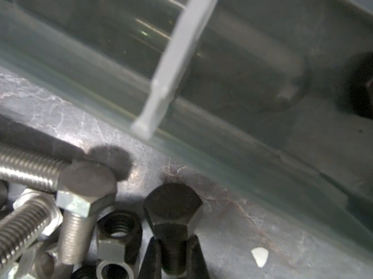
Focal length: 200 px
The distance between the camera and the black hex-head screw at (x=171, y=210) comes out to 88 mm.
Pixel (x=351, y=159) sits 94 mm from the camera.
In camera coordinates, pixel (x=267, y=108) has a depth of 88 mm.
